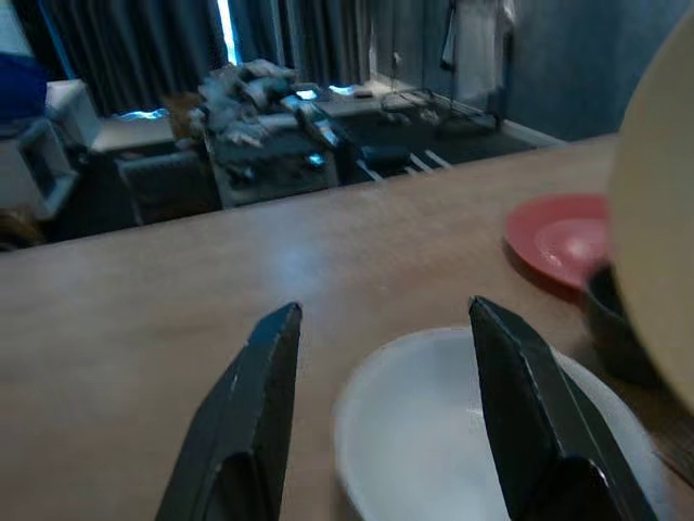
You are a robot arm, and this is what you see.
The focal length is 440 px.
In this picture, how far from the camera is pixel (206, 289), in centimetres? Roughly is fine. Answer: Maybe 40 centimetres.
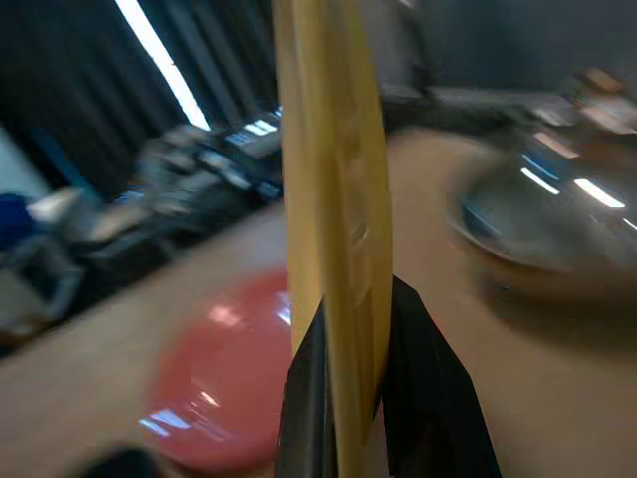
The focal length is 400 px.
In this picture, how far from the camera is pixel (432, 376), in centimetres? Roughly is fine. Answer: Maybe 7 centimetres.
